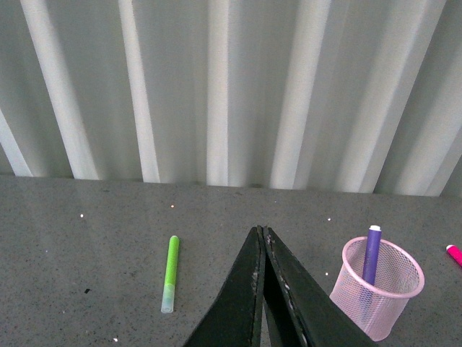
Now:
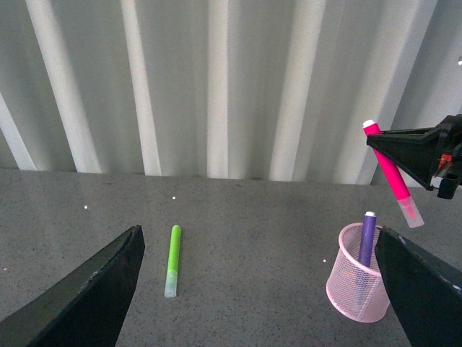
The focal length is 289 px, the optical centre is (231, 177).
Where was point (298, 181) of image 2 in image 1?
[299, 189]
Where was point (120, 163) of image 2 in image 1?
[118, 169]
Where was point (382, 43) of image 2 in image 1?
[387, 49]
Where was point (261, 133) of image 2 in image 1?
[262, 140]
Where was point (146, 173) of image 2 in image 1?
[145, 180]
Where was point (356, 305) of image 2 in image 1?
[360, 322]
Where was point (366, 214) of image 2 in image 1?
[371, 228]
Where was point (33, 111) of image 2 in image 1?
[29, 116]
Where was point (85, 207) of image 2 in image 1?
[81, 215]
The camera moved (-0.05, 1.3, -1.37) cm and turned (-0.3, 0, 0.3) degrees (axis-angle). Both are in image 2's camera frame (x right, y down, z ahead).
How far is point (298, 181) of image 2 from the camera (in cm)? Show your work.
In image 1: (299, 189)
Lens distortion: small
With the camera's turn undone = (299, 189) rotated by (0.3, 0, -0.3) degrees = (299, 187)
Parallax in y = 187 - 181 = 6 px, too small to triangulate
Depth ≈ 67.9 cm
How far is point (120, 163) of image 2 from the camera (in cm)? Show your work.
In image 1: (118, 169)
Lens distortion: small
With the camera's turn undone = (118, 169) rotated by (0.3, 0, -0.3) degrees = (118, 168)
Parallax in y = 168 - 163 = 5 px, too small to triangulate
Depth ≈ 69.0 cm
